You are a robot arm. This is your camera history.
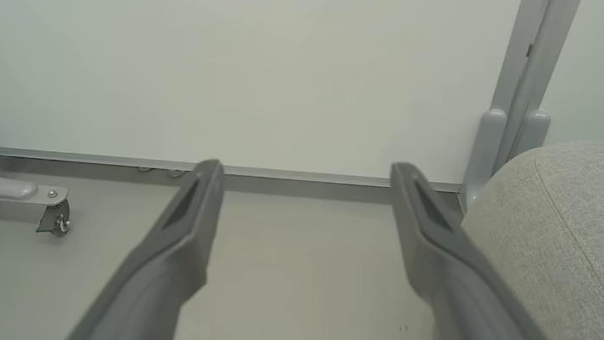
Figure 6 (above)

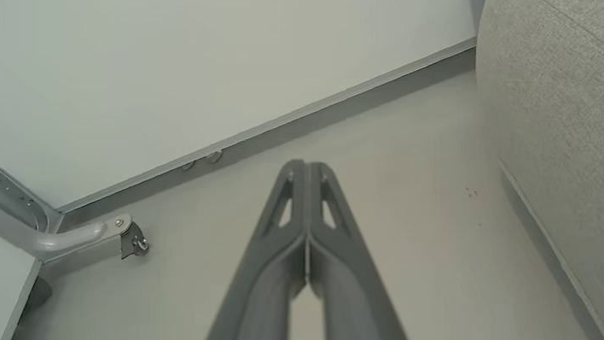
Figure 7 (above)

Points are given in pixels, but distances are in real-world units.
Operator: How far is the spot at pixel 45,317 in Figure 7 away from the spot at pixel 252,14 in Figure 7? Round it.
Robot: 71 centimeters
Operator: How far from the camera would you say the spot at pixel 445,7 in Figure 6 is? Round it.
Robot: 59 centimeters
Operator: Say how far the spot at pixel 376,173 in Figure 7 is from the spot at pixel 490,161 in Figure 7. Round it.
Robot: 17 centimeters
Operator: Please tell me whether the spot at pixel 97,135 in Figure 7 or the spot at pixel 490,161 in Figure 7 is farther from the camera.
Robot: the spot at pixel 97,135 in Figure 7
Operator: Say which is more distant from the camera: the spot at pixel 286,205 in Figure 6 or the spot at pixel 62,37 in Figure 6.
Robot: the spot at pixel 286,205 in Figure 6
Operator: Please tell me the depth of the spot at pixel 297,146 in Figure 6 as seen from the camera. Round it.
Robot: 76 centimeters
